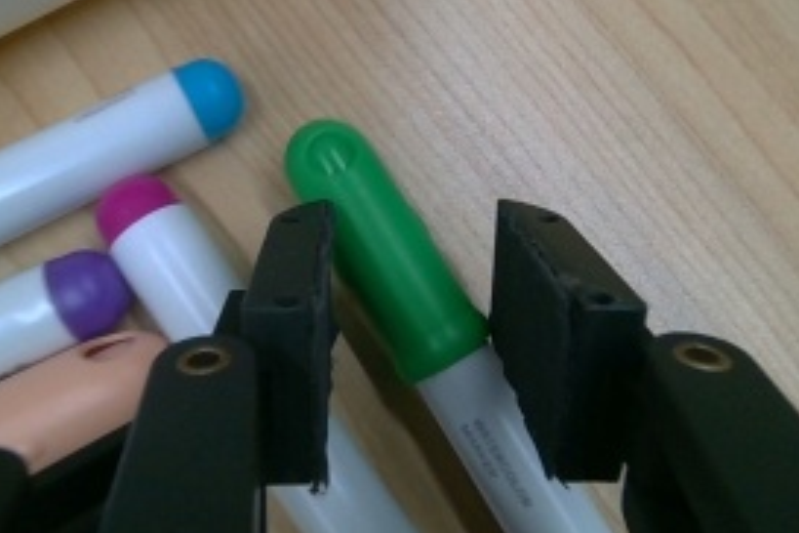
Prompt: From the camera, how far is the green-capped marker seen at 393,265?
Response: I'd say 9.0 centimeters.

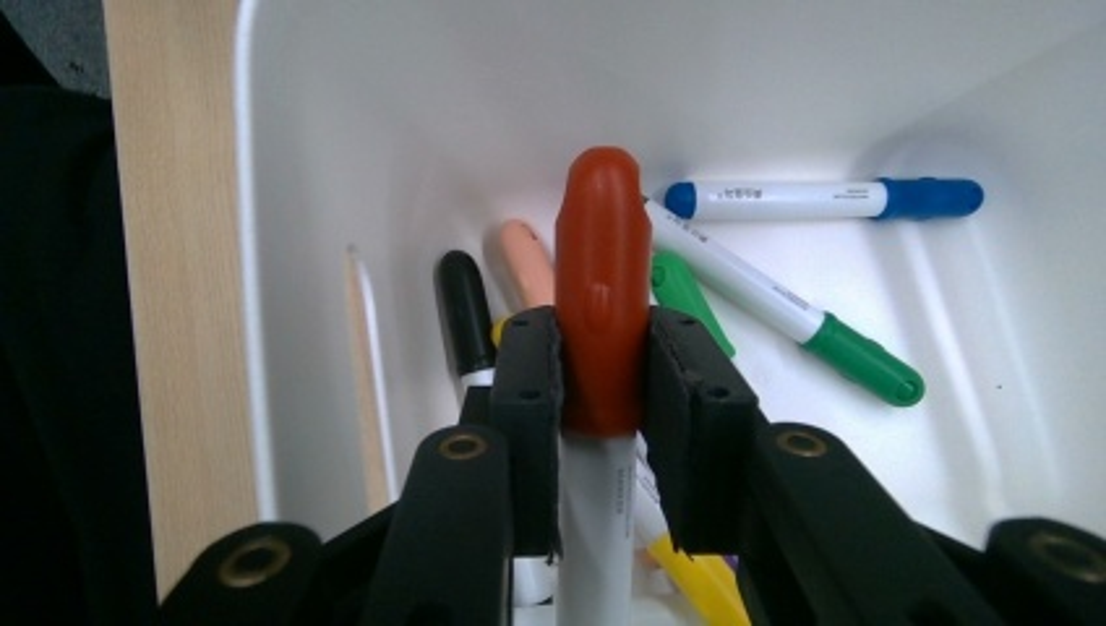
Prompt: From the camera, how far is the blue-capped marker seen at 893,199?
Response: I'd say 22.6 centimeters.

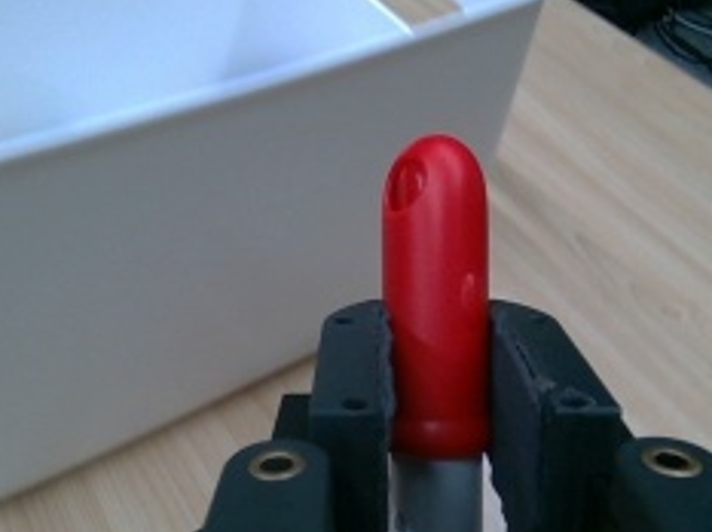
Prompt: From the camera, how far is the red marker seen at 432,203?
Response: I'd say 9.4 centimeters.

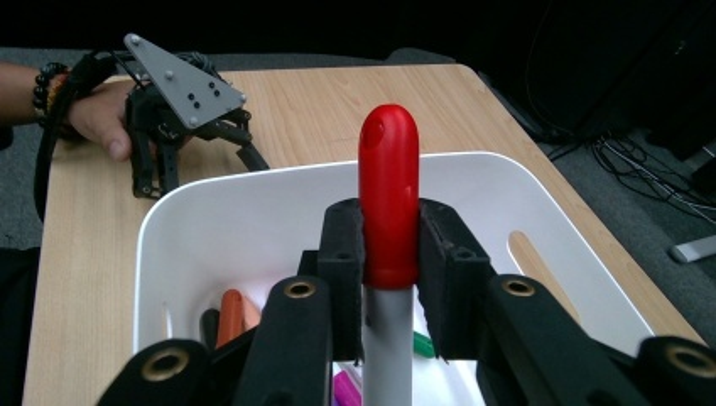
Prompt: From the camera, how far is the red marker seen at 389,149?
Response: I'd say 9.2 centimeters.

